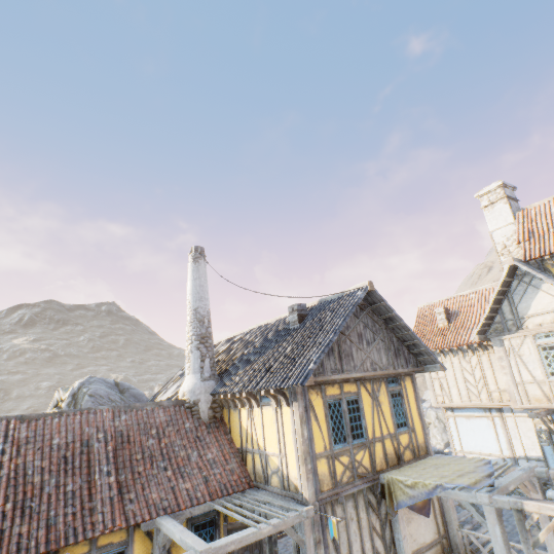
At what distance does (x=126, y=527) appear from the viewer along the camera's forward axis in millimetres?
8080

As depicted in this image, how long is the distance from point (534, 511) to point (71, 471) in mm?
11149

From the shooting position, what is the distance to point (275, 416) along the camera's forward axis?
32.0ft

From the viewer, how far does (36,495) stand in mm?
7926

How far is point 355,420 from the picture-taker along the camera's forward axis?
1006 cm

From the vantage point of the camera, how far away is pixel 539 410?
1283 cm

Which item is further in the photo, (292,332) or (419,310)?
(419,310)

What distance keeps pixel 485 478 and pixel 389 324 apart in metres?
5.14

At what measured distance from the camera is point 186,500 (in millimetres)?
9133

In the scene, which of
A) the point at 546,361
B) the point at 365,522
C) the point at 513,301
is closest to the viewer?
the point at 365,522

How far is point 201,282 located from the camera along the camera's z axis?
14001 millimetres

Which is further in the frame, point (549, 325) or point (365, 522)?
point (549, 325)

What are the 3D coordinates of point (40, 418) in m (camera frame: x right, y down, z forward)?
(-7.02, 4.24, 9.60)

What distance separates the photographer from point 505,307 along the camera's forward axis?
1482cm

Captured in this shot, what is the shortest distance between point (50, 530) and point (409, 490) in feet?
29.6

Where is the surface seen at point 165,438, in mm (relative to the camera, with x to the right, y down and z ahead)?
(-3682, 5382, 10749)

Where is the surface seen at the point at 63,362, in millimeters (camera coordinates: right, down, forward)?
(-50034, 20201, 75978)

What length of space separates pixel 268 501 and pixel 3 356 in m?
87.6

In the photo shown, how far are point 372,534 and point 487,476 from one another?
138 inches

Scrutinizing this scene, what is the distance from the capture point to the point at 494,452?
16.0m

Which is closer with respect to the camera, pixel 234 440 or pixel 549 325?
pixel 234 440

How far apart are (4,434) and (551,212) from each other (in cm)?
2202

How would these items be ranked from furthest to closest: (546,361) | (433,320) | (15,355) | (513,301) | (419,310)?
(15,355), (419,310), (433,320), (513,301), (546,361)
